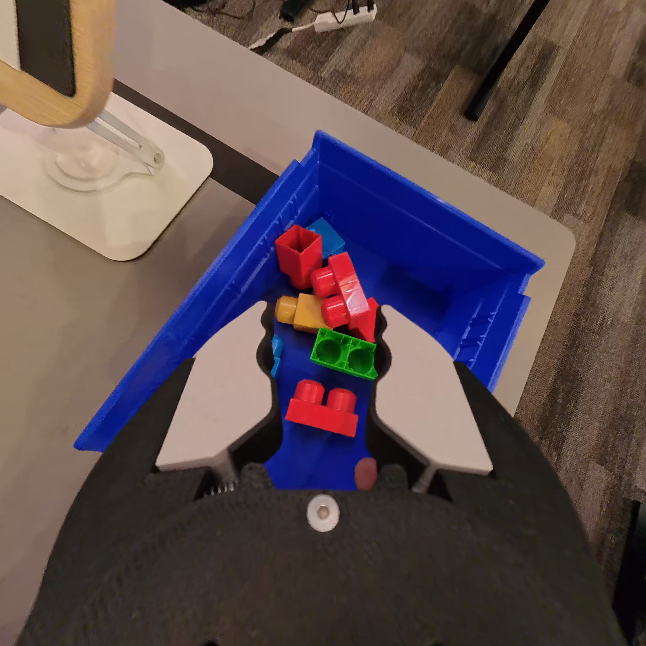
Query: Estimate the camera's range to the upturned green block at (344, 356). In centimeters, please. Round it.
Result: about 25 cm
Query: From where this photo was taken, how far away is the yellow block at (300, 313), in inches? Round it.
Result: about 10 in
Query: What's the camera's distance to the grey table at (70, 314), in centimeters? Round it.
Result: about 27 cm
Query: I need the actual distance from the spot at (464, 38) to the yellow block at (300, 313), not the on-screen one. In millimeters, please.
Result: about 2094 mm
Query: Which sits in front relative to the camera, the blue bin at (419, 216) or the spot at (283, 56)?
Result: the blue bin at (419, 216)
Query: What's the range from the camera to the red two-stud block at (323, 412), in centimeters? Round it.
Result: about 24 cm
